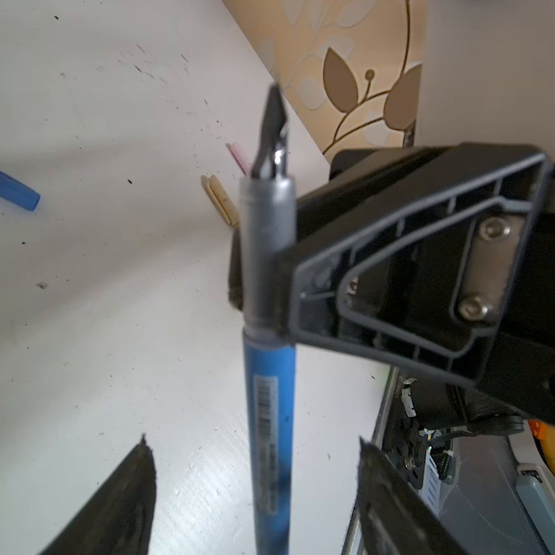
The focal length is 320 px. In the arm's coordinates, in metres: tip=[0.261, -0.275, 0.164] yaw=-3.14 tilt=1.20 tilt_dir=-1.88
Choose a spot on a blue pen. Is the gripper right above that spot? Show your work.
Blue pen: pixel (266, 190)
Spot straight below the gripper: (255, 465)
Gap right in the picture ≈ -0.042 m, ignoring height (the point only appears right of the landing spot because of the viewpoint)
Gap up in the picture ≈ 0.030 m
Picture right, in the arm's axes = (cos(yaw), sin(yaw)) = (cos(-3.14), sin(-3.14)) = (-1.000, -0.002)
Picture up, in the arm's axes = (-sin(yaw), cos(yaw)) = (0.002, -1.000)
Move = gap right * picture right + gap up * picture up = -0.042 * (-1.000, -0.002) + 0.030 * (0.002, -1.000) = (0.042, -0.030) m
New position = tip + move = (0.261, -0.275) + (0.042, -0.030) = (0.303, -0.305) m
Length of the move = sqrt(0.042^2 + (-0.030)^2) = 0.052 m
Lined up (within 0.02 m)? 0.052 >= 0.02, so no
